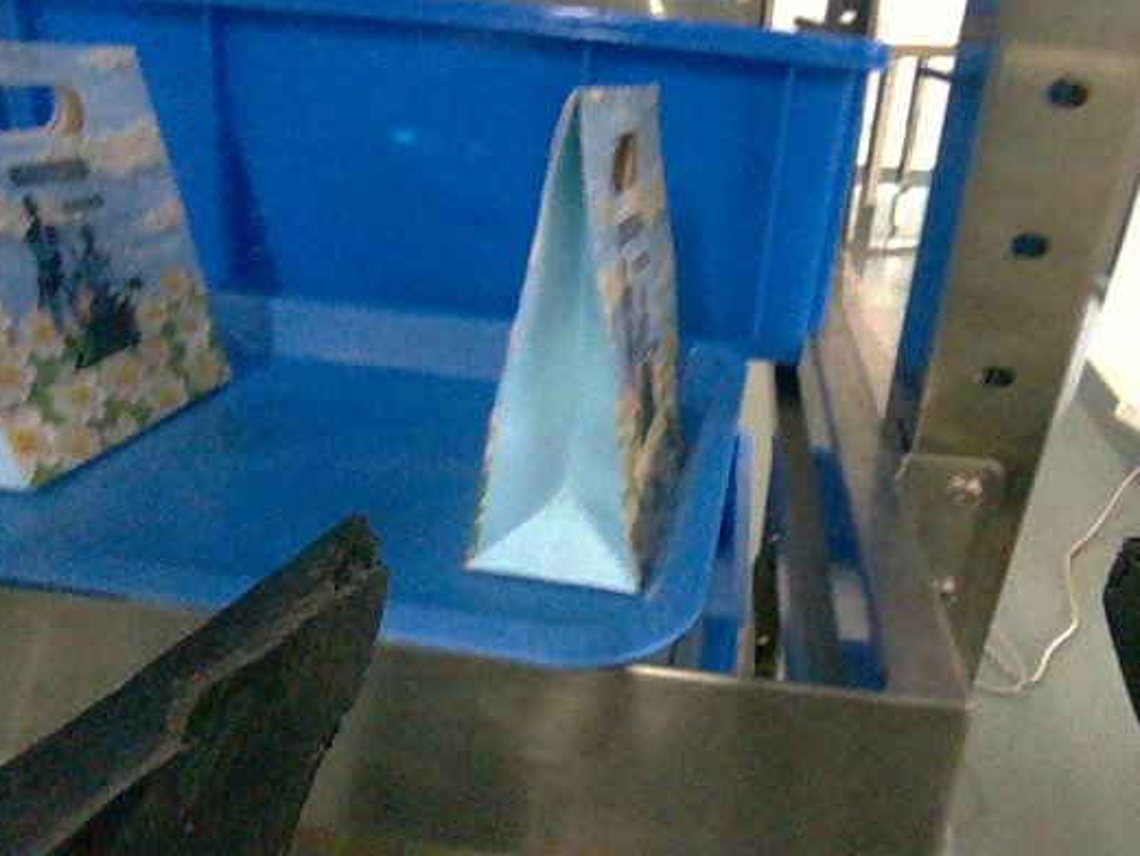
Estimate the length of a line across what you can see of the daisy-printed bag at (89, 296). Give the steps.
True span ≈ 16.5 cm
Edges: (89, 47), (89, 460)
Apparent span = 460 - 47 = 413 px
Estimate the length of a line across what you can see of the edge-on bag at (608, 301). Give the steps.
True span ≈ 17.4 cm
Edges: (562, 583), (644, 86)
Apparent span = √((644 - 562)² + (583 - 86)²) = 504 px
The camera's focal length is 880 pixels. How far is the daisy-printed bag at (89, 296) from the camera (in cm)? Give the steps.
Distance from the camera = focal length · true span / apparent span = 880 · 16.5 / 413 = 35.2 cm
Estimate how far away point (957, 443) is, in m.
0.327
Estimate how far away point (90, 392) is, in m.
0.338
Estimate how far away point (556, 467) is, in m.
0.276
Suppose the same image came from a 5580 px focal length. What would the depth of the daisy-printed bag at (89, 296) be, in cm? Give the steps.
Distance from the camera = focal length · true span / apparent span = 5580 · 16.5 / 413 = 222.9 cm
